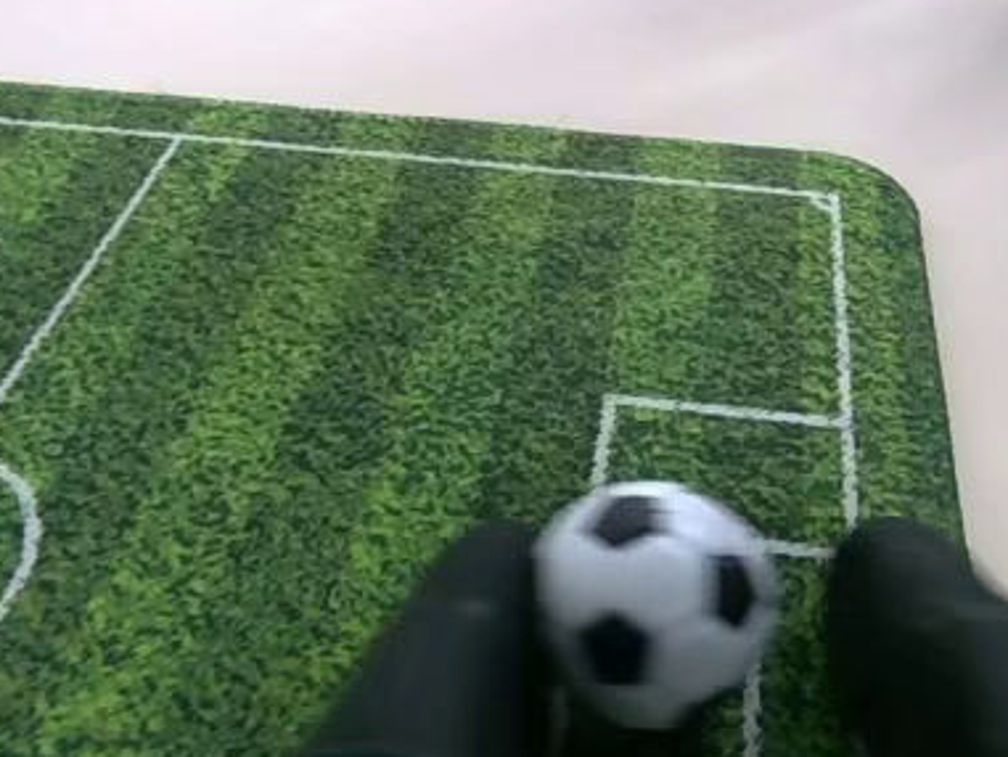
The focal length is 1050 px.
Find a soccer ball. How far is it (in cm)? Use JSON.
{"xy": [660, 588], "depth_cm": 8.1}
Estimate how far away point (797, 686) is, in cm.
9.7
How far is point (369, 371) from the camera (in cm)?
13.8
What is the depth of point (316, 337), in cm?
14.3
